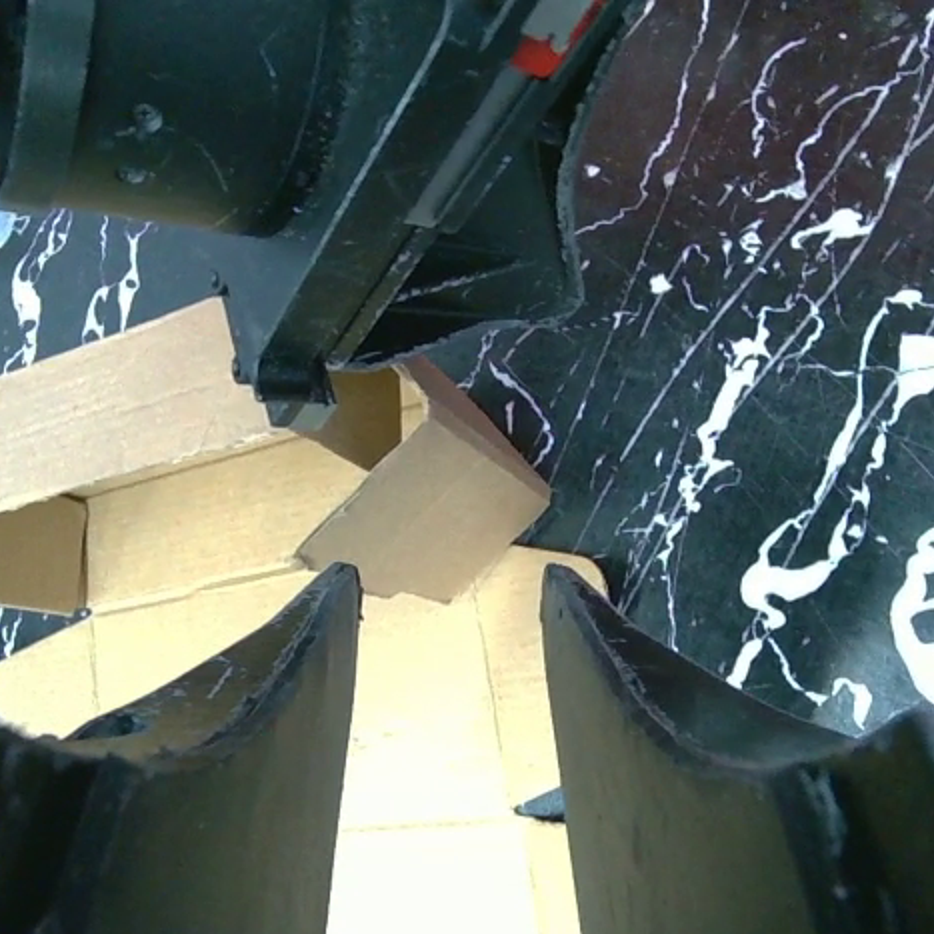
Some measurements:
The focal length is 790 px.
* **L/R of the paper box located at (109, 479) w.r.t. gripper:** left
